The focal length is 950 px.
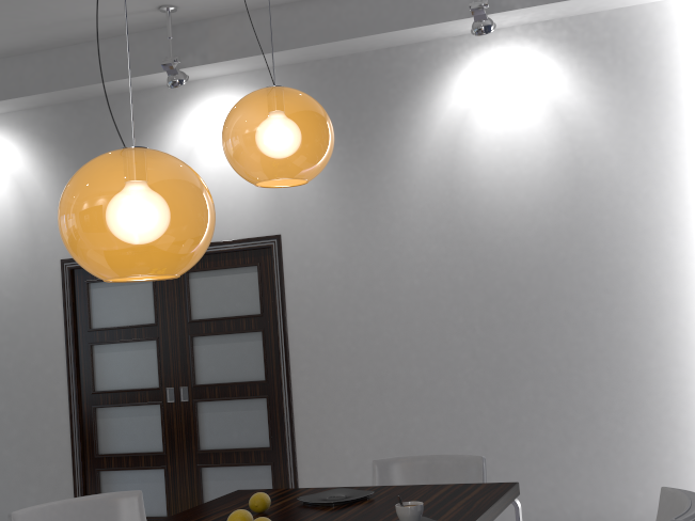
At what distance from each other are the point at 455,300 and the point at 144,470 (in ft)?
8.43

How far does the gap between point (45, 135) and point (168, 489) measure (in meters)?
2.74

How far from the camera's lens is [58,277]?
23.2 ft

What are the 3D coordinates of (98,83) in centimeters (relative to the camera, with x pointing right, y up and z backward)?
(-170, 121, -665)

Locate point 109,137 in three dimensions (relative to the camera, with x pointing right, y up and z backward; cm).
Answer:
(-170, 88, -696)

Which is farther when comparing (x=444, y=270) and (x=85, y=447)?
(x=85, y=447)

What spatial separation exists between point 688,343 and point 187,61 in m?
3.68

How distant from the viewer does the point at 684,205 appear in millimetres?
5476

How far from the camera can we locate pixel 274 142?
2.90 meters

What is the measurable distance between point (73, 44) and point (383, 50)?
2.19m

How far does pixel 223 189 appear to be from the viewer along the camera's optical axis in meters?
6.60

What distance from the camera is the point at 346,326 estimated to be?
6223 millimetres

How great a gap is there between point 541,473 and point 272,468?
71.7 inches

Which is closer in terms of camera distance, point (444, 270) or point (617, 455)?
point (617, 455)

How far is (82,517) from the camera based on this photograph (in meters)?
3.76

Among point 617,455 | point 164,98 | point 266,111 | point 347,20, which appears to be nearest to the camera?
point 266,111

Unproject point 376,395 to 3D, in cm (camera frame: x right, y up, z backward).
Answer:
(19, -88, -613)

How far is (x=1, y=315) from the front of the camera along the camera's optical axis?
7.23 m

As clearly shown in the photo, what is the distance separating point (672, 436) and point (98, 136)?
14.6ft

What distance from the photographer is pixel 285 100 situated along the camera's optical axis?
115 inches

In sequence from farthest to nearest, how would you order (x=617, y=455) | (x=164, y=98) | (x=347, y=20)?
1. (x=164, y=98)
2. (x=347, y=20)
3. (x=617, y=455)

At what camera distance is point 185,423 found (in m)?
6.65

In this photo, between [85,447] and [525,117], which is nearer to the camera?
[525,117]
